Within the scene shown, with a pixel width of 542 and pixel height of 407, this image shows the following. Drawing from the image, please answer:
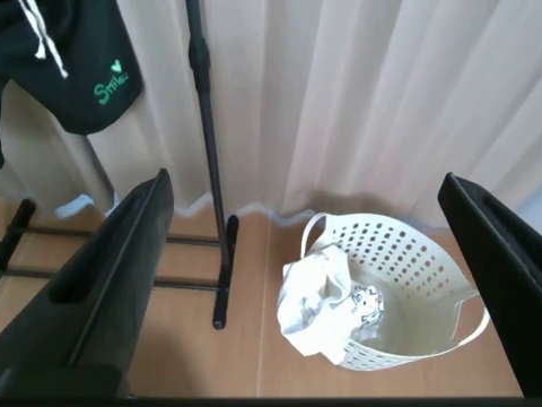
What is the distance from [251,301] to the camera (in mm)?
1164

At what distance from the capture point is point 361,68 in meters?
0.830

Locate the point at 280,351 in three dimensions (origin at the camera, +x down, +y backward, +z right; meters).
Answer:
(0.440, -1.077, 0.030)

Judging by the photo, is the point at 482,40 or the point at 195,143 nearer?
the point at 482,40

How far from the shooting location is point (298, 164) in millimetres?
1105

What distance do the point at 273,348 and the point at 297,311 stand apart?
1.019ft

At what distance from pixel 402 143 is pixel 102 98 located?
2.513 feet

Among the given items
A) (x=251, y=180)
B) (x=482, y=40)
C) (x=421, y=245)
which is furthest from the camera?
(x=251, y=180)

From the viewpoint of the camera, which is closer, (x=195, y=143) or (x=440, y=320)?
(x=440, y=320)

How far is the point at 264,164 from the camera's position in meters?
1.179

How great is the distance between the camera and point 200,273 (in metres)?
1.223

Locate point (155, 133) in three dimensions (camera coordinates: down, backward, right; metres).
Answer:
(-0.194, -1.023, -0.323)

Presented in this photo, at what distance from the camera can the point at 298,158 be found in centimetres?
108.0

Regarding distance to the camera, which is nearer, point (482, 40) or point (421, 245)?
point (482, 40)

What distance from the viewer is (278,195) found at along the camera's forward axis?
1.248 metres

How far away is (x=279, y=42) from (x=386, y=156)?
45.7 centimetres

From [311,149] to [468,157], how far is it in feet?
1.479

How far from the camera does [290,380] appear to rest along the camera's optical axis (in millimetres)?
1031

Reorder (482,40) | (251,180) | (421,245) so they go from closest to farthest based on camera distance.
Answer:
(482,40) < (421,245) < (251,180)

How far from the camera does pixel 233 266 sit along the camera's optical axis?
4.041 feet

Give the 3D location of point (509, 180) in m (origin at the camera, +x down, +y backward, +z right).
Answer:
(-0.070, -1.075, 0.727)

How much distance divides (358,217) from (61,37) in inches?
31.08

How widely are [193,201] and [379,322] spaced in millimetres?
751
